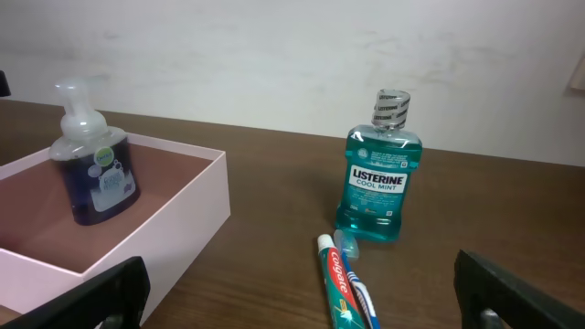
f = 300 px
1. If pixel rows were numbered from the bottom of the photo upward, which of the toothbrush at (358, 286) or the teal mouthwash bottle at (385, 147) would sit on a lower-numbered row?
the toothbrush
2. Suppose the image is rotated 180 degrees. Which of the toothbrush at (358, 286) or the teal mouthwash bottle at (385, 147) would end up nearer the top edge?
the toothbrush
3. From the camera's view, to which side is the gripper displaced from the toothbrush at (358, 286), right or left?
left
